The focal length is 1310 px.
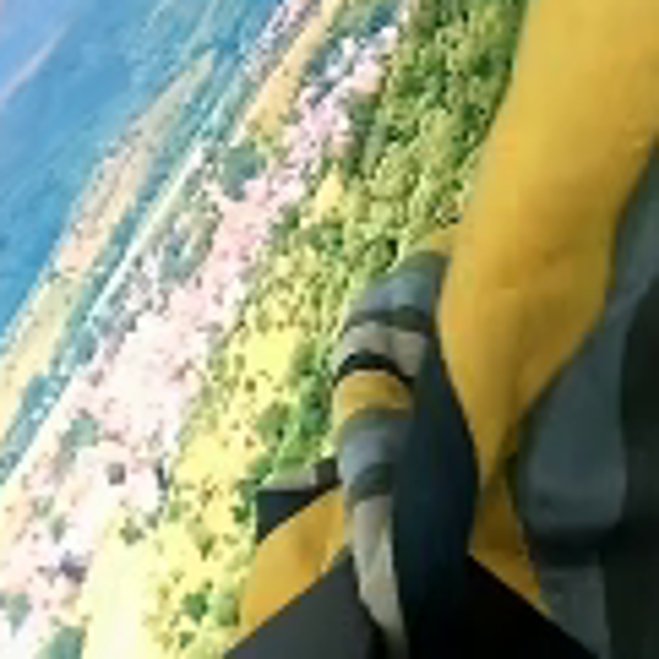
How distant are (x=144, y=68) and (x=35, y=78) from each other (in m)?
0.04

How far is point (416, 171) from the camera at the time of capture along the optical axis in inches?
18.50

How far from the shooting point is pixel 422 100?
18.82 inches

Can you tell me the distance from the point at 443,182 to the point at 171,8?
0.14 m

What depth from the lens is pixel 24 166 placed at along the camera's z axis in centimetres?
51.0

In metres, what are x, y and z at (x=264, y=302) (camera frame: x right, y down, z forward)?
(-0.023, -0.010, 0.470)

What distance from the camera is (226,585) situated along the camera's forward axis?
442 mm

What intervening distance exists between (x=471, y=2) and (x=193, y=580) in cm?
23.3

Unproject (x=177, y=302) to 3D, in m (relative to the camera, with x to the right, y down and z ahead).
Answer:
(-0.055, -0.010, 0.480)

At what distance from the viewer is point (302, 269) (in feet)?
1.54

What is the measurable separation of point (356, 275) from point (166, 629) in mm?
138

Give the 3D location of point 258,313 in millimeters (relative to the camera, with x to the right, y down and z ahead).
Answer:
(-25, -6, 470)

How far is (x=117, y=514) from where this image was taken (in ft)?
1.51

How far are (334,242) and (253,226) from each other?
32 millimetres

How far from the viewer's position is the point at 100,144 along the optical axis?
506 millimetres

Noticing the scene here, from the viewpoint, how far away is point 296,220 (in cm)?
47.7

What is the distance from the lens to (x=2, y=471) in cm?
47.5
